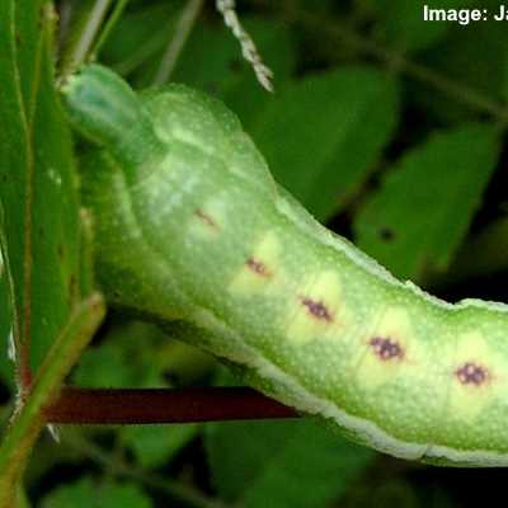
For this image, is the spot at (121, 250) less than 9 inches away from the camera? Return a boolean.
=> True
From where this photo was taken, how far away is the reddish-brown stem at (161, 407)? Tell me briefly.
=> Looks like 5.5 inches.
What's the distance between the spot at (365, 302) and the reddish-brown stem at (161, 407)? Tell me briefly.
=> Around 0.7 inches, point to point.
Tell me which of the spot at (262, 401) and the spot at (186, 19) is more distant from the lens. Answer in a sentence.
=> My answer is the spot at (186, 19).
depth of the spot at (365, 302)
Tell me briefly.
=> Looks like 5.6 inches.
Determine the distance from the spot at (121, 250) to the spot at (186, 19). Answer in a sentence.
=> It's about 3.8 inches.
